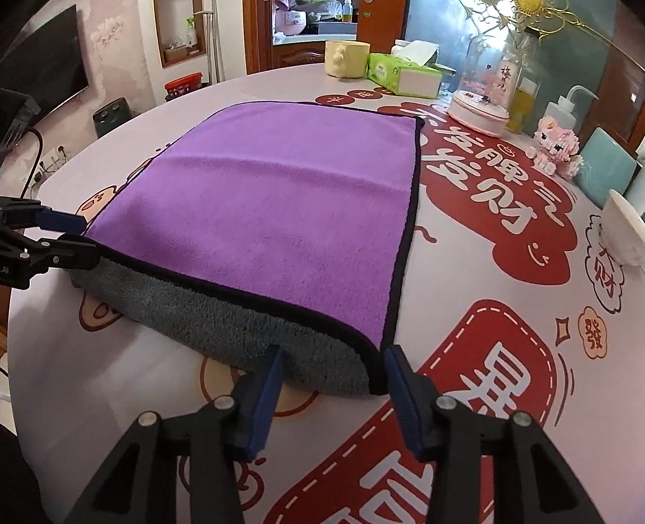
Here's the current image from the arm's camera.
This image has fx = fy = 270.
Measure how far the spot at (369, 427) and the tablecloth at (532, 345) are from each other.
about 12.6 cm
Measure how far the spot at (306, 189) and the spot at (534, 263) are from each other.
about 20.7 cm
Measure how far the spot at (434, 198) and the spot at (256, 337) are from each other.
about 18.8 cm
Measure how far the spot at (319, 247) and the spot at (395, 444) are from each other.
about 12.8 cm
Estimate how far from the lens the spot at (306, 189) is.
about 21.3 cm
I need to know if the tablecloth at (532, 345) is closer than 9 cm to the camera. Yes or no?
no
